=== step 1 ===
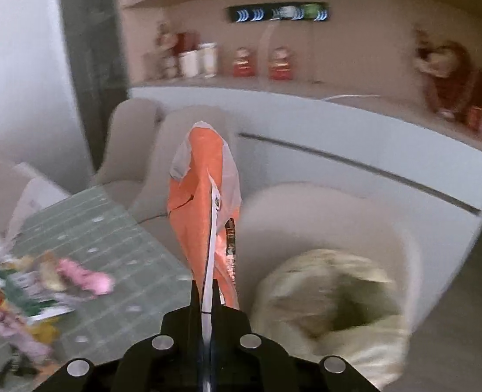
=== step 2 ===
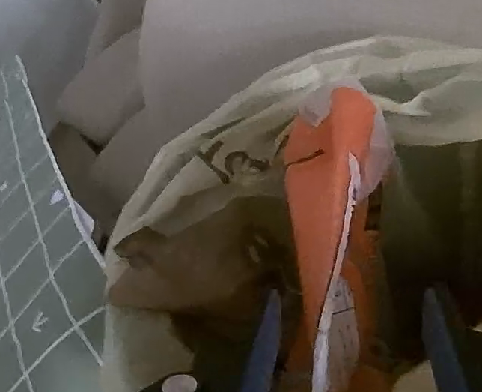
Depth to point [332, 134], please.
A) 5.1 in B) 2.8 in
A)
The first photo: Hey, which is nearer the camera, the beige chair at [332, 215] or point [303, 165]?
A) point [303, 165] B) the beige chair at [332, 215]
B)
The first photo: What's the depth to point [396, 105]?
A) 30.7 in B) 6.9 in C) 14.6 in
A)
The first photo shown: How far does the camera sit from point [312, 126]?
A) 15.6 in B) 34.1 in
B)
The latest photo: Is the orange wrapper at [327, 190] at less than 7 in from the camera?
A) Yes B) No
A)
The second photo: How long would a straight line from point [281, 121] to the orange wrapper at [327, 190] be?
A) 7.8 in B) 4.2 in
B)
